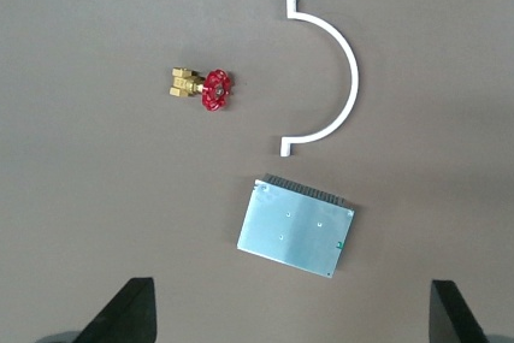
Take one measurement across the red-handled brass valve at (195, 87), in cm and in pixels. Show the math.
Physical size ≈ 7.1 cm
Endpoints: (174, 85), (230, 92)
Size in pixels = sqrt((230 - 174)^2 + (92 - 85)^2) = 56 px
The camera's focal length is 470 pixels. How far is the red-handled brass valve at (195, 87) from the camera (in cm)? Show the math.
Depth = focal length * physical size / size in pixels = 470 * 7.1 / 56 = 59.6 cm
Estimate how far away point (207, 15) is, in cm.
59.1
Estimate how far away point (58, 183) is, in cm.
64.4
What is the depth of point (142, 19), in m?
0.597
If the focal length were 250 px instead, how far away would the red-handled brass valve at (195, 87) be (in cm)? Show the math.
Depth = focal length * physical size / size in pixels = 250 * 7.1 / 56 = 31.7 cm
